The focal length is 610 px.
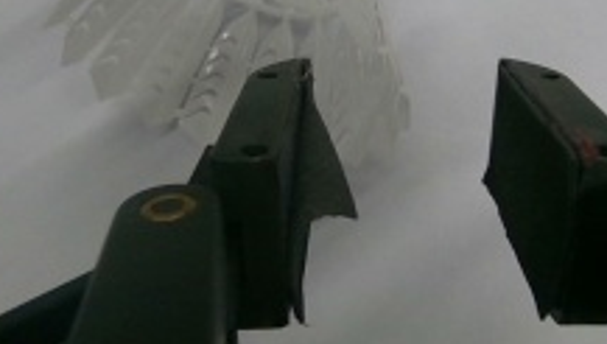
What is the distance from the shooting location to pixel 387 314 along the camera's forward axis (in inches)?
6.40

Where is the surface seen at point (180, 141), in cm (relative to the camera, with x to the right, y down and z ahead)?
(-3.2, -0.8, 16.7)

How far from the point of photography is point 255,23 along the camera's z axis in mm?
155

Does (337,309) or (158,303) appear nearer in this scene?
(158,303)

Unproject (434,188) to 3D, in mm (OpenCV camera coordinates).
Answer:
(39, 5, 177)

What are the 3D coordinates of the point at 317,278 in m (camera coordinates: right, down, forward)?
(0.004, 0.028, 0.161)

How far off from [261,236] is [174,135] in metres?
0.089

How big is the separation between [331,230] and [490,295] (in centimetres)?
5.1

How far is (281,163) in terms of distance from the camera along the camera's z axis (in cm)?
9.0

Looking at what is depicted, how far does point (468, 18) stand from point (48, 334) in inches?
6.51

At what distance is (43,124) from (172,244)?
0.093 metres

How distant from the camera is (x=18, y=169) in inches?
5.94

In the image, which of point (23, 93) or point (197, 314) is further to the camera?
point (23, 93)

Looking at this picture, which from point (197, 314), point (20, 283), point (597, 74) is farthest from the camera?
point (597, 74)

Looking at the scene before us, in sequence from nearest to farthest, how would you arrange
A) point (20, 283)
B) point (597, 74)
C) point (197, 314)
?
point (197, 314) → point (20, 283) → point (597, 74)

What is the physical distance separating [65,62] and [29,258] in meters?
0.048

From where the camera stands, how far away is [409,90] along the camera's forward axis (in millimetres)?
183

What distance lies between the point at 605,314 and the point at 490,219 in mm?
94

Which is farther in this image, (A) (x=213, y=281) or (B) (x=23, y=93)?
(B) (x=23, y=93)

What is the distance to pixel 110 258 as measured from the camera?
75mm

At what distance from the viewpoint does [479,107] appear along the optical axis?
18.9 cm

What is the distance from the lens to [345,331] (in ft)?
0.520

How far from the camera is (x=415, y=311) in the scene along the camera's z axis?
6.48 inches
